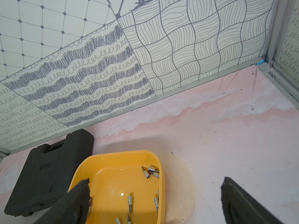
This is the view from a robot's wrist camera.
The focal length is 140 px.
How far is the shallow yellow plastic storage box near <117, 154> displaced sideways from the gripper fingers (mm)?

About 95 mm left, I think.

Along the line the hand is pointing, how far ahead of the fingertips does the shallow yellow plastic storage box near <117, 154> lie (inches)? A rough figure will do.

Still 8 in.

